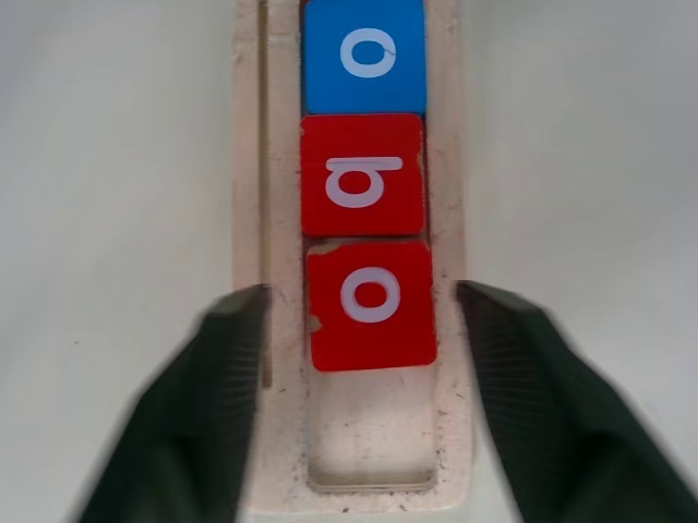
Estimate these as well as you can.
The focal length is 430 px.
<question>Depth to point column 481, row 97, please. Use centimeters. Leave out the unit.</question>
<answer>12.6</answer>
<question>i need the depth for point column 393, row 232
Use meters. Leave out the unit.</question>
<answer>0.109</answer>
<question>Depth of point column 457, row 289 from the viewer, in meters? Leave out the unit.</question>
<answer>0.106</answer>
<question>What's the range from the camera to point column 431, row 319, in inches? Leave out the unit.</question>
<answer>4.2</answer>
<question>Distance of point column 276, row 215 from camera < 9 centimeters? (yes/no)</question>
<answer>no</answer>
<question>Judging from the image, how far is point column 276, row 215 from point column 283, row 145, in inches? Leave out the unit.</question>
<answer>0.7</answer>
